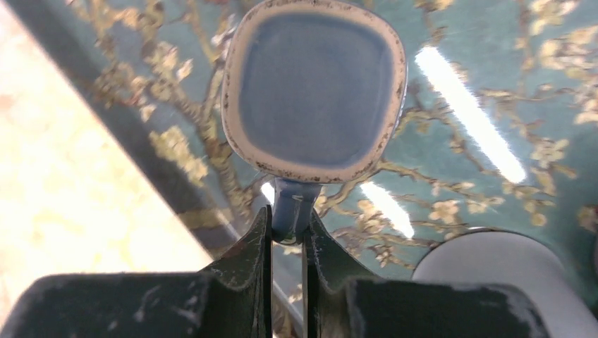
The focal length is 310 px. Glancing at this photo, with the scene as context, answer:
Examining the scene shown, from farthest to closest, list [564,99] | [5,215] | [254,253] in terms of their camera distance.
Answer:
[5,215] > [564,99] > [254,253]

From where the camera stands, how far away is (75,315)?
0.101ft

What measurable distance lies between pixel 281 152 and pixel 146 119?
0.14 meters

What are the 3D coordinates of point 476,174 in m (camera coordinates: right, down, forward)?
(0.095, 0.002, 0.162)

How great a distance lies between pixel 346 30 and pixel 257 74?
0.086ft

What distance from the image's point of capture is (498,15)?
136 mm

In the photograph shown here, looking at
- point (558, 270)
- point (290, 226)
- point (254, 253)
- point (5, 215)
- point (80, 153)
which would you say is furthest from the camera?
point (5, 215)

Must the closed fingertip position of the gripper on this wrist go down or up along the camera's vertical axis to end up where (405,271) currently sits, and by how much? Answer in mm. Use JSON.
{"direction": "down", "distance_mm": 43}

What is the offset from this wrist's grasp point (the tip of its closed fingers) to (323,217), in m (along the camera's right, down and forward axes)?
(0.019, 0.009, 0.042)

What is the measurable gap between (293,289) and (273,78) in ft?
0.57

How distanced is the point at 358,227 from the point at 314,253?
105 mm

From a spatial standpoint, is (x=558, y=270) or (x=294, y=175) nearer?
(x=294, y=175)

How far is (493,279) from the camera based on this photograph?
15.7 centimetres

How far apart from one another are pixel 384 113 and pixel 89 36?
0.620 ft

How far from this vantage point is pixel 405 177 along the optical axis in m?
0.17

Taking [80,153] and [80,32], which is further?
[80,153]

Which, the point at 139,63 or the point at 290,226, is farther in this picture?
the point at 139,63

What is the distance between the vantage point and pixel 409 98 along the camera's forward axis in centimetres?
15.5

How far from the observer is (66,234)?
25.1cm

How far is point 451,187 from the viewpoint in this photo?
16.8cm

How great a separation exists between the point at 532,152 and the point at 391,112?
11.6 centimetres

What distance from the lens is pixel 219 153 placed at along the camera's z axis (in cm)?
19.1

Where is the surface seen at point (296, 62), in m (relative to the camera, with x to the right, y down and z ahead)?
(-0.001, -0.029, 0.082)

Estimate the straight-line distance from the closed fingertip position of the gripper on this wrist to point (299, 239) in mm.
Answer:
41

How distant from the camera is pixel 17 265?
0.913 feet

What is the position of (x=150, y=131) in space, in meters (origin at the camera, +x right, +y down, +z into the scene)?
(-0.096, -0.026, 0.196)

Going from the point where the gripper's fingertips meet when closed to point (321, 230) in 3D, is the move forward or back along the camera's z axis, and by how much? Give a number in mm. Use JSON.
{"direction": "back", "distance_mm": 40}
